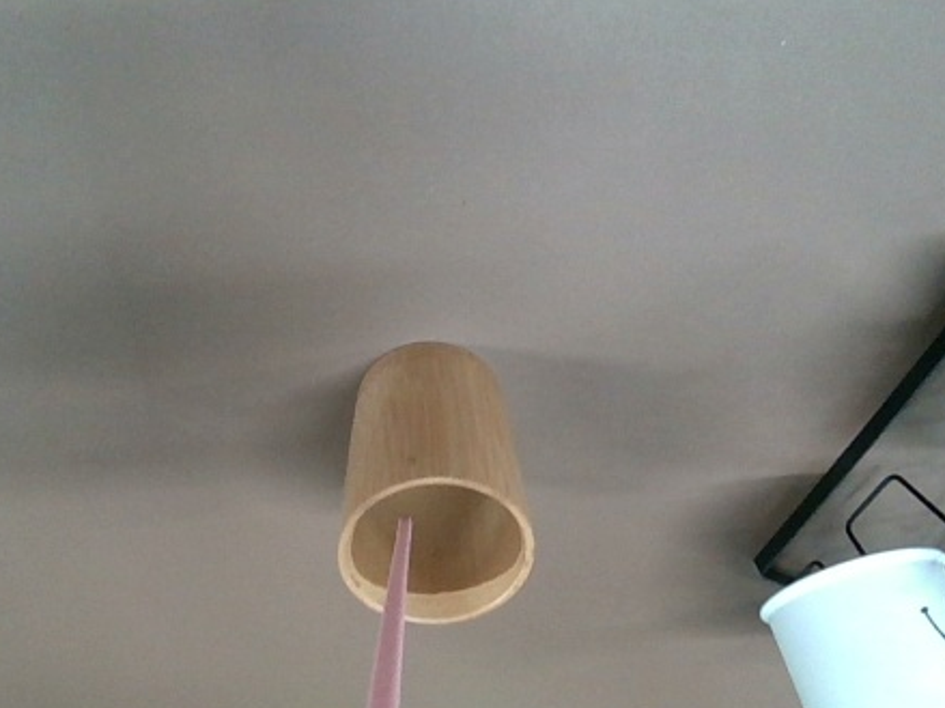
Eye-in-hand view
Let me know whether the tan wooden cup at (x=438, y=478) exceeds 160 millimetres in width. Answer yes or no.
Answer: no
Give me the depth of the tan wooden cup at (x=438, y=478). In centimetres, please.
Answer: 33
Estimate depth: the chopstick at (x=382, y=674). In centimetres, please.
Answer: 19
